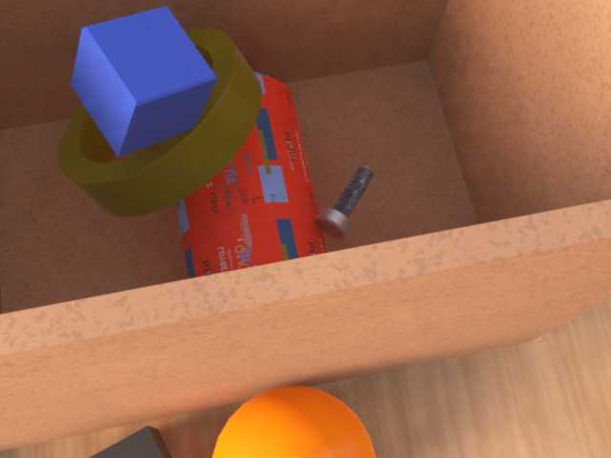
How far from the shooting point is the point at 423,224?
0.41 metres

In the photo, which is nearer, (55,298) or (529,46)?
(529,46)

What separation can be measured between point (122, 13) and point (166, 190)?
4.30 inches

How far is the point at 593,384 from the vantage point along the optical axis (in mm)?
389

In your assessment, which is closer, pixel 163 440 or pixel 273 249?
pixel 273 249

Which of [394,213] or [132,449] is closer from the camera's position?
[132,449]

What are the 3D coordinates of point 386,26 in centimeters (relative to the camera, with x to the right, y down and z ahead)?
(4.7, -11.9, 40.6)

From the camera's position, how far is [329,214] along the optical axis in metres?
0.34

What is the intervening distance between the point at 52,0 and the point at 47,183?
124 mm

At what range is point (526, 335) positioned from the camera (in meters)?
0.36

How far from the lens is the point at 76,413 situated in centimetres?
29.2

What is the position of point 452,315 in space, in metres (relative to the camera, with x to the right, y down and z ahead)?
(0.053, 0.031, 0.251)

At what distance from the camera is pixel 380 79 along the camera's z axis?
0.45 meters

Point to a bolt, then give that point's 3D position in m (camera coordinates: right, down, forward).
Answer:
(344, 206), at (0.019, -0.011, 0.349)

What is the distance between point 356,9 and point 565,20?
14.0 cm

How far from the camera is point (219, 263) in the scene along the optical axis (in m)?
0.33

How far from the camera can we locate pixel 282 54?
0.41m

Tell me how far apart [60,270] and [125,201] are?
0.12 meters
